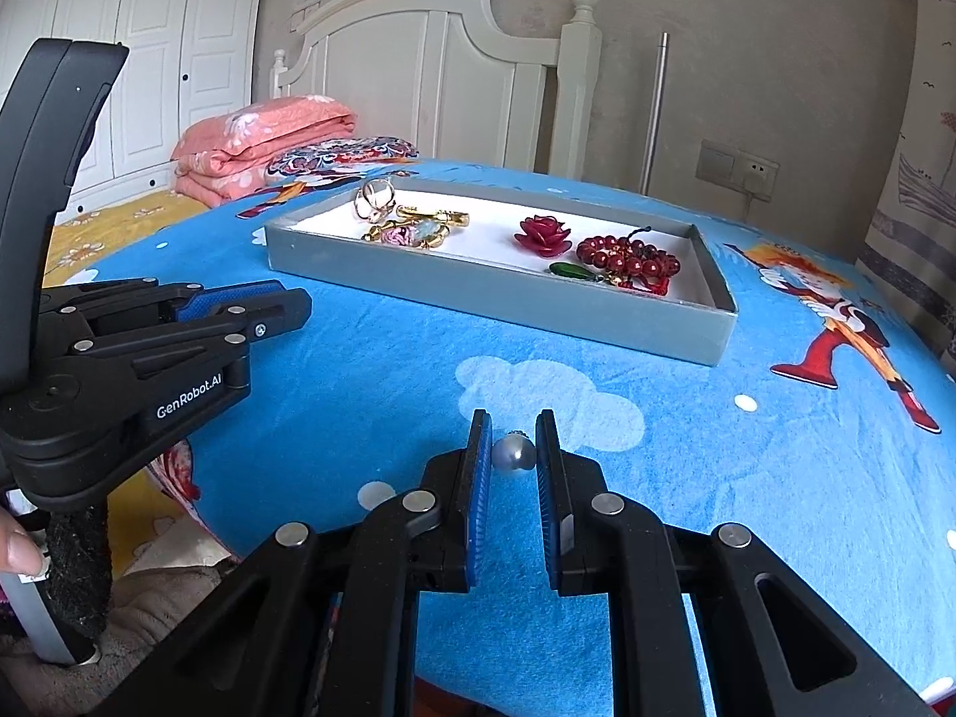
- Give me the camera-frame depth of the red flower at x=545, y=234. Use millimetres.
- The depth is 297 millimetres.
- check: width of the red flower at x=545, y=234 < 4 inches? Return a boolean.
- true
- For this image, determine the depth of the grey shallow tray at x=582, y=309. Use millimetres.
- About 202 millimetres.
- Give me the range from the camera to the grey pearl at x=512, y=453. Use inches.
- 4.8 inches.
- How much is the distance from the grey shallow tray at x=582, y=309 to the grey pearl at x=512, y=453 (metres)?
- My estimate is 0.099 metres.
